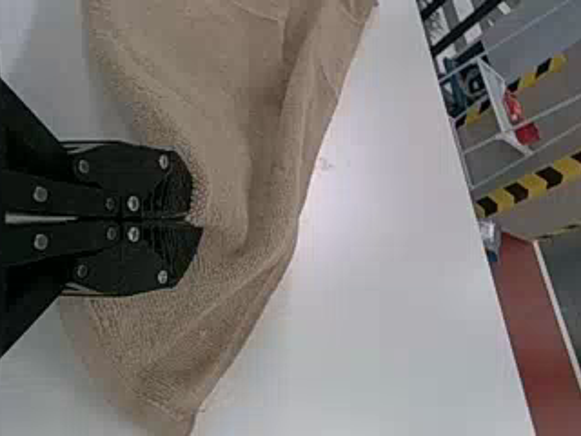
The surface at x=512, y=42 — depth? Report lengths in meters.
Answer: I'd say 2.298 m.
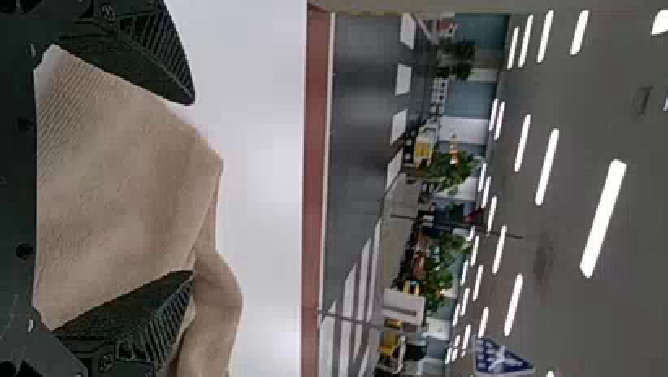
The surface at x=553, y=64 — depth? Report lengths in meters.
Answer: I'd say 6.400 m.
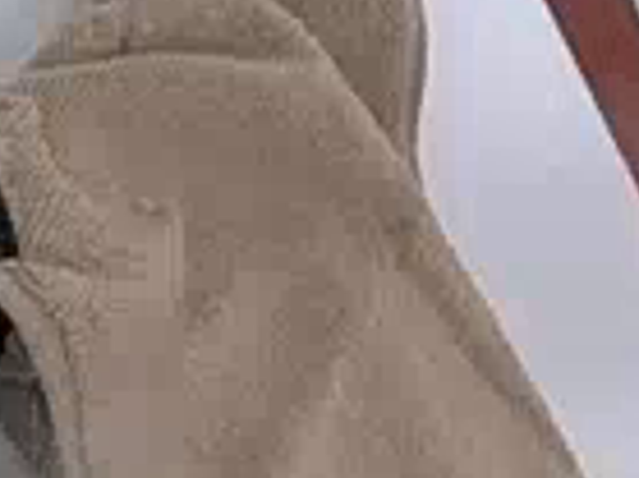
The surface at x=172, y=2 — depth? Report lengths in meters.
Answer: I'd say 0.323 m.
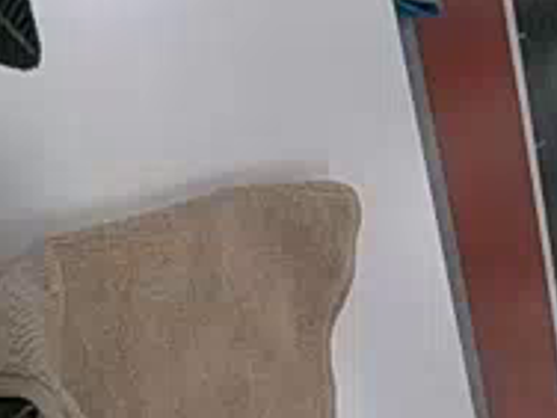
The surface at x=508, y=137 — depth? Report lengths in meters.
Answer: I'd say 2.772 m.
